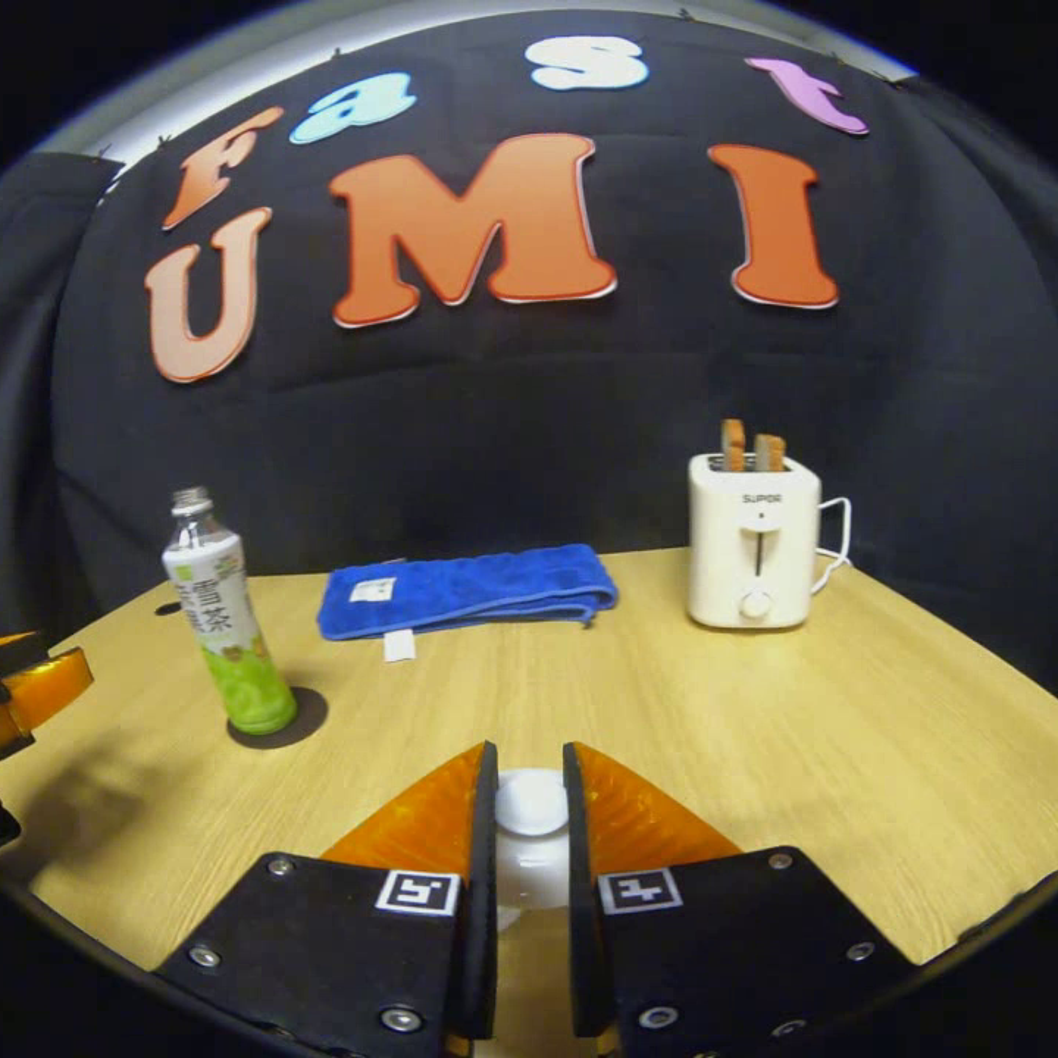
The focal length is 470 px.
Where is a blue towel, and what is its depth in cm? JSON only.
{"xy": [550, 582], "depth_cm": 58.2}
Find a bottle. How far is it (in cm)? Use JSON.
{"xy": [203, 556], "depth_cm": 27.9}
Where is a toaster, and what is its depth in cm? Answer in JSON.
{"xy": [758, 504], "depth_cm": 41.2}
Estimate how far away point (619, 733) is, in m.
0.325
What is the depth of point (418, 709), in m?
0.377
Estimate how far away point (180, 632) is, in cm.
53.1
